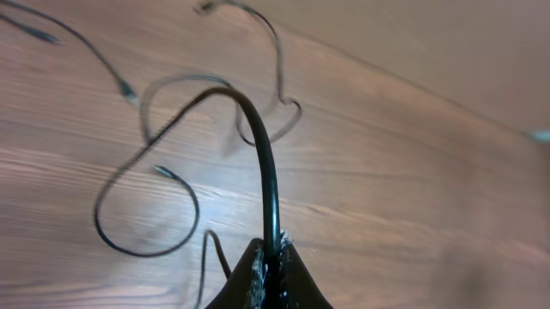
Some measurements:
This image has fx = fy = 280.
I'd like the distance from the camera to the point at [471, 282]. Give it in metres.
0.697 metres
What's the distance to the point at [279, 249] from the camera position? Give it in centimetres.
8.5 centimetres
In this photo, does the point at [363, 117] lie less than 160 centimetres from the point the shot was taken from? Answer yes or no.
yes
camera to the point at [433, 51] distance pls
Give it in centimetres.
63.5 centimetres
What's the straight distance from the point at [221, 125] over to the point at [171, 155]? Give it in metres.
0.103 metres
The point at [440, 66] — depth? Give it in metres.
0.682 metres
